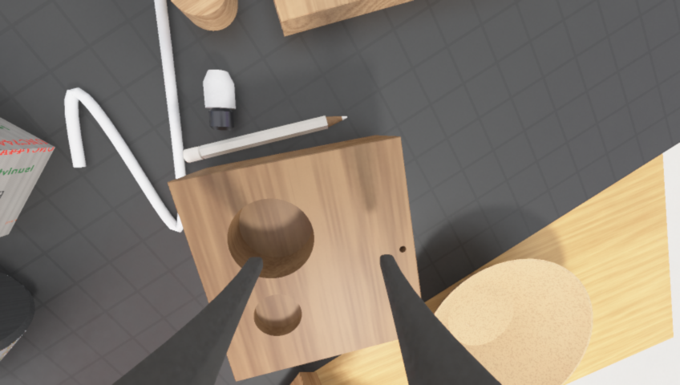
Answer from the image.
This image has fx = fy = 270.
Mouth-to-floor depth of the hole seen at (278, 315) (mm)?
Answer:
8
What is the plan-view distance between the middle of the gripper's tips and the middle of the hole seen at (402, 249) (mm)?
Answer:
51
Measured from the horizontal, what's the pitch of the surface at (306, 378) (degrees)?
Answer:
89
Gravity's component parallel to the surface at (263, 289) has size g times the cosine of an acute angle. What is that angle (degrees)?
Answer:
90
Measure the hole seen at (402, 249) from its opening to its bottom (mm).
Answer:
6
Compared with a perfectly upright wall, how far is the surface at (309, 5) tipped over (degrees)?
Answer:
90
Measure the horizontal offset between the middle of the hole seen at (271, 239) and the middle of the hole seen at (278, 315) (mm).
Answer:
49
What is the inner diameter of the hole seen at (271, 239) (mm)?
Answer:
48
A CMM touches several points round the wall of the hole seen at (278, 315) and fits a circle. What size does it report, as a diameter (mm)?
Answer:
29
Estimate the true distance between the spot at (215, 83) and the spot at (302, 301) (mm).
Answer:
143
